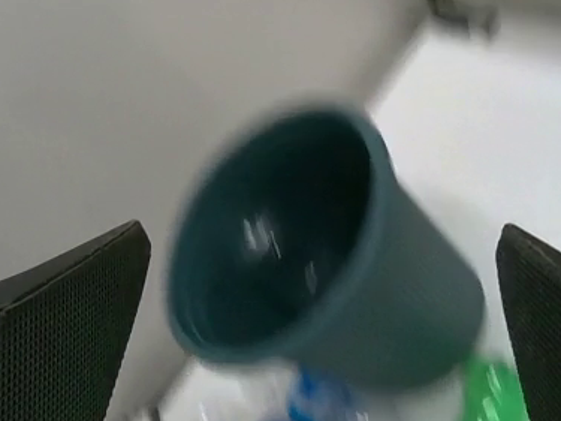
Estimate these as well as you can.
camera to pixel (446, 417) distance pls
Answer: Approximately 55.6 cm
distance from camera to pixel (72, 267)?
Answer: Approximately 11.8 cm
At what distance from the camera does pixel (240, 358) appear?
Answer: Approximately 42.3 cm
How much more distant than pixel (232, 179) is pixel (261, 95)?
Answer: Approximately 21.4 cm
what is distance of pixel (430, 95) to the camera
Answer: Approximately 74.8 cm
Give me the depth of pixel (222, 30).
Answer: Approximately 70.0 cm
Could you tell me how far apart pixel (240, 358) and pixel (446, 417) really are?
Answer: Approximately 24.6 cm
